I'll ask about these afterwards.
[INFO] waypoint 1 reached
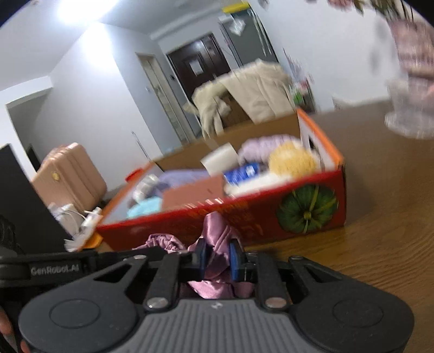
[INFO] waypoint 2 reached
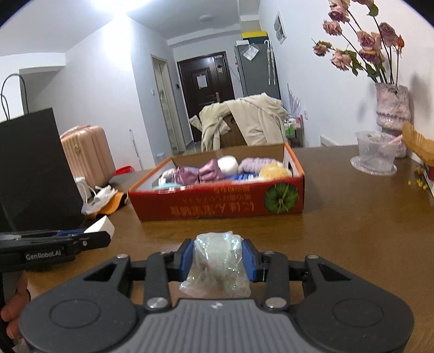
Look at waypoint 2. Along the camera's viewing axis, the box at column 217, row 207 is 35.4 cm out.
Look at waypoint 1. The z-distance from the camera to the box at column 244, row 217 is 18.7 cm.
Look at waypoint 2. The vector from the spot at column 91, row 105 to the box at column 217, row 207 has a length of 335.3 cm.
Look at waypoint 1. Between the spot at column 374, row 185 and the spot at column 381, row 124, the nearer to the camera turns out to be the spot at column 374, row 185.
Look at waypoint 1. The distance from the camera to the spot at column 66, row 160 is 48.9 cm.
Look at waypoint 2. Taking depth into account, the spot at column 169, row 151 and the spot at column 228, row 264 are 361.6 cm apart.
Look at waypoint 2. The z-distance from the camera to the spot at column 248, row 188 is 32.1 cm.
